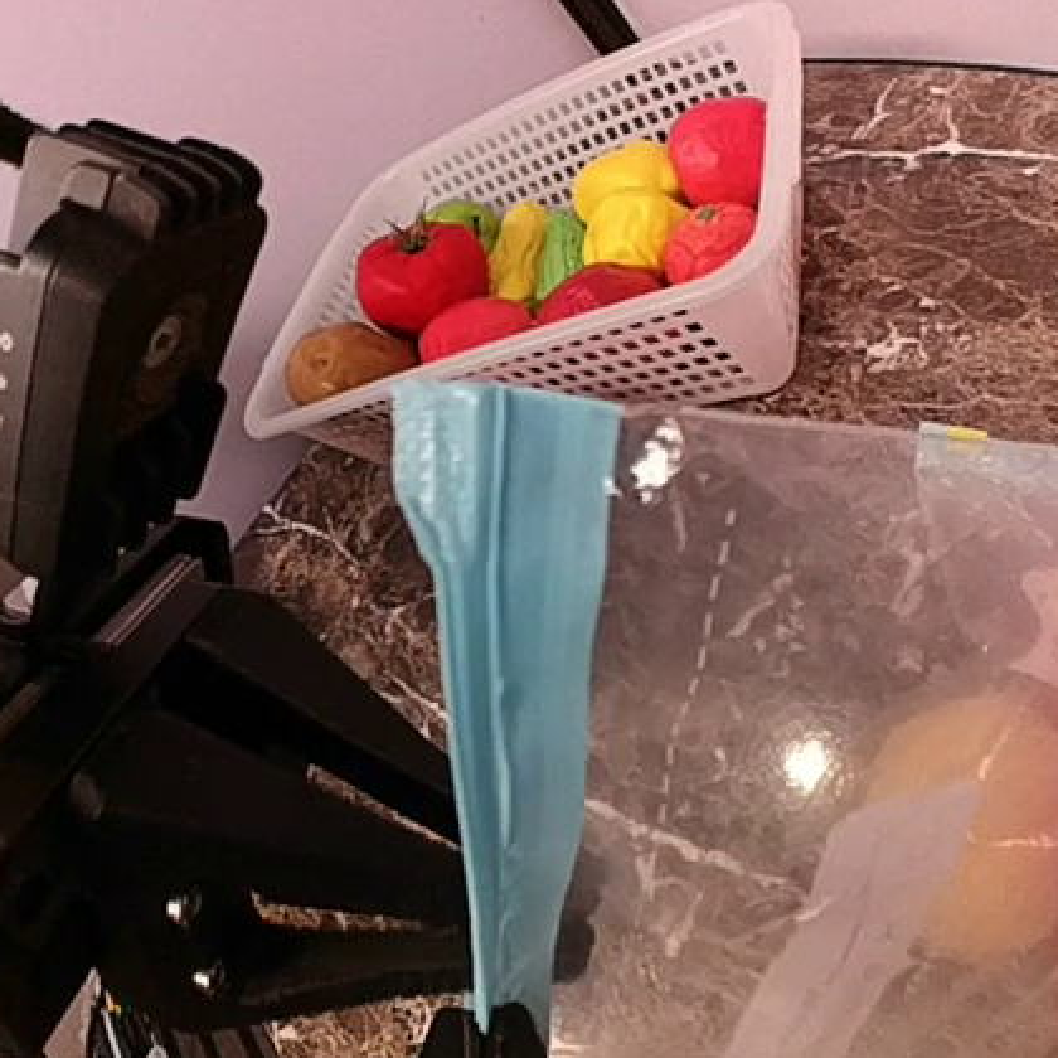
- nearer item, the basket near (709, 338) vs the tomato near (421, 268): The basket.
